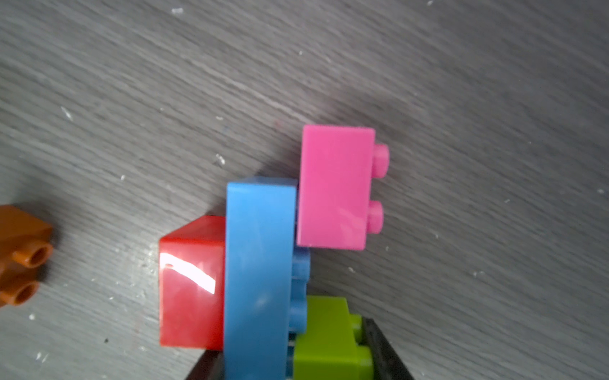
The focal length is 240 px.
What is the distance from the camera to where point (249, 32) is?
0.092 meters

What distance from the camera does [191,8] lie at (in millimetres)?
92

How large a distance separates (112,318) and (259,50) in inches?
4.76

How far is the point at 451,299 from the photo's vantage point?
102 millimetres

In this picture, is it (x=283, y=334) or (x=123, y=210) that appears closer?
(x=283, y=334)

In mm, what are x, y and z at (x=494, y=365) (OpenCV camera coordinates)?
(84, 72, 104)

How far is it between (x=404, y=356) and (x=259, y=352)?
0.073m

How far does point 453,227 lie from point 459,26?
7.2cm

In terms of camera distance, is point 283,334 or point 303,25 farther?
point 303,25

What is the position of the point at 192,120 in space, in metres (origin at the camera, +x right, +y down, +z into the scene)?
(-0.044, -0.025, 0.096)

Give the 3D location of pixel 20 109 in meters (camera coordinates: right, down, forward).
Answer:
(-0.111, -0.029, 0.096)

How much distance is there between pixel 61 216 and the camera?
0.100m

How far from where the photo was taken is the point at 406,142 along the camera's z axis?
0.313 ft

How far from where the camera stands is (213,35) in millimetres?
92

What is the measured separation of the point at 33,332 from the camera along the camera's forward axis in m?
0.106

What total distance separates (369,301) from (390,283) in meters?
0.012

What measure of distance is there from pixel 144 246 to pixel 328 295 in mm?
79

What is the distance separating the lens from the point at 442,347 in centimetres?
10.4

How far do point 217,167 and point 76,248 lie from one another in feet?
0.223

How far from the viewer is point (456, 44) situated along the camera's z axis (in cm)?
9.2
